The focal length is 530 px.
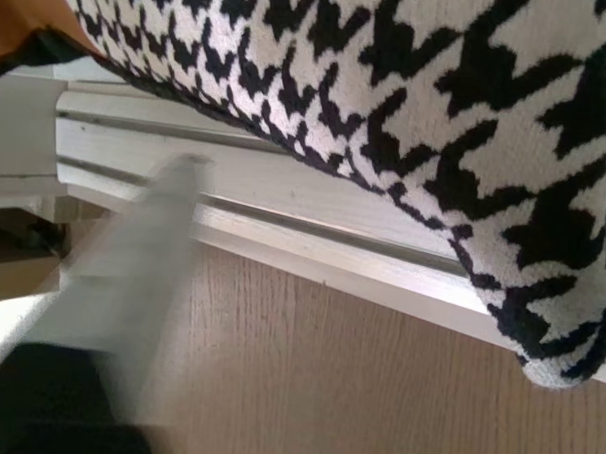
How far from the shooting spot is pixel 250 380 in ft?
1.530

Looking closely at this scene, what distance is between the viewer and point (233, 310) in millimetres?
473

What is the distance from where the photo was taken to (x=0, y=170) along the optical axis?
480mm

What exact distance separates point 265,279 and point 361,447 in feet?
0.493

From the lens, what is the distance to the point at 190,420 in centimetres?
53.1

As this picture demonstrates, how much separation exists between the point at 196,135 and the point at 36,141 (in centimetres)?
23.5

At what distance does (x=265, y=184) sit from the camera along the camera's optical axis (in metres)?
0.314

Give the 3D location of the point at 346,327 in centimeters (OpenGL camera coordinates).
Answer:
(3.3, -7.4, -38.8)

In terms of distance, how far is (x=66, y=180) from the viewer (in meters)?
0.506

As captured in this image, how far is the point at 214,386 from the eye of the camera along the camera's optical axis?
50.1 centimetres

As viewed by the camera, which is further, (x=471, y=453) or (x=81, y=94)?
(x=81, y=94)

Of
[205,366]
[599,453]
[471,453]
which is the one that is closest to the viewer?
[599,453]

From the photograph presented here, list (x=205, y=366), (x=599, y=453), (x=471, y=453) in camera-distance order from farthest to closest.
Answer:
(x=205, y=366) → (x=471, y=453) → (x=599, y=453)

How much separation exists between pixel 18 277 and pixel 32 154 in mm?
197

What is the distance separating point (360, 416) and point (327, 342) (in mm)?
58

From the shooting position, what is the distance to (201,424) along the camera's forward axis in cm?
52.0

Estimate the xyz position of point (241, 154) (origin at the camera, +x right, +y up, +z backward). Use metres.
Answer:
(-0.037, 0.044, -0.324)

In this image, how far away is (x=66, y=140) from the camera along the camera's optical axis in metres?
0.491

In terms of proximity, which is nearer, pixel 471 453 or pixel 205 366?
pixel 471 453

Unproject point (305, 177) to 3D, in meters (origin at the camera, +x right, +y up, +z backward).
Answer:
(0.002, 0.028, -0.292)

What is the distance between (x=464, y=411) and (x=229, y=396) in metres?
0.233

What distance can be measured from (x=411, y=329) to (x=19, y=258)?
48.1 cm
